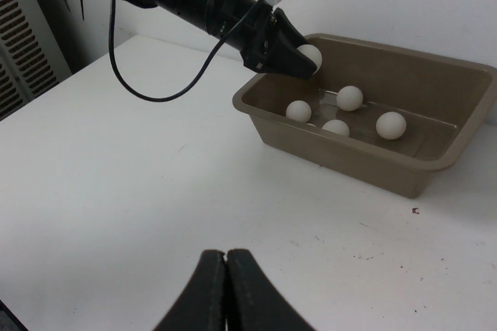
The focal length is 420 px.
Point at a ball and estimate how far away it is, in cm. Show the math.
Position in the image: (391, 123)
Endpoints: (381, 115), (401, 135)
Size in pixels = sqrt((401 - 381)^2 + (135 - 115)^2) = 28 px
True size: about 3.9 cm
Depth = focal length * true size / size in pixels = 420 * 3.9 / 28 = 58.5 cm
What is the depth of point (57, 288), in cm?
54.1
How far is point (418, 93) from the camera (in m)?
0.623
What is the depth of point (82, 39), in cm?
121.1
